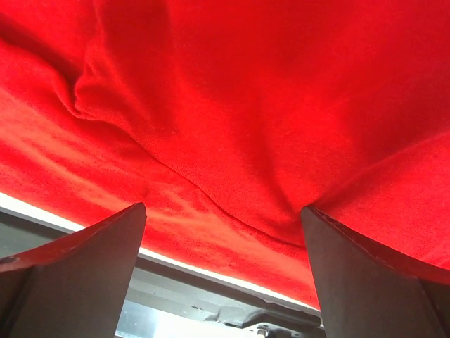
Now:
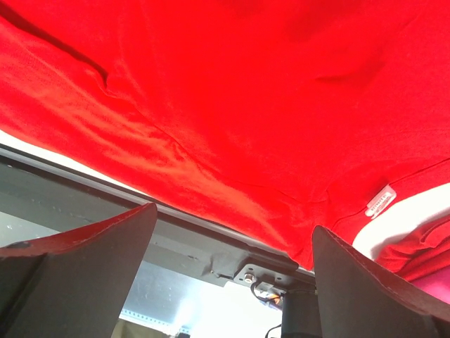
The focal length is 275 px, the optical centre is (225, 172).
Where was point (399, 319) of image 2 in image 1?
on the gripper
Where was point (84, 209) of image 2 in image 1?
hidden
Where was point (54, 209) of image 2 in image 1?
hidden
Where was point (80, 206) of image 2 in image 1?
hidden
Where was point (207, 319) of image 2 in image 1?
out of view
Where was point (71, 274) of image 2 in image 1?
on the gripper
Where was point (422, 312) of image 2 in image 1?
on the gripper
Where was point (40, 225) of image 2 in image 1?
hidden
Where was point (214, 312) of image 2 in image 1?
out of view
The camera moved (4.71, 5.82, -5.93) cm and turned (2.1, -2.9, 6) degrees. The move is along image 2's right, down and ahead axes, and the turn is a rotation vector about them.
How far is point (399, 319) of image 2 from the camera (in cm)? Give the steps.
Same point in image 1: it moves with the camera, so can't triangulate
Estimated depth ≈ 6.6 cm
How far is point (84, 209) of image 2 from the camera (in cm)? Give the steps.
Same point in image 1: hidden, so can't triangulate
Estimated depth ≈ 32.1 cm
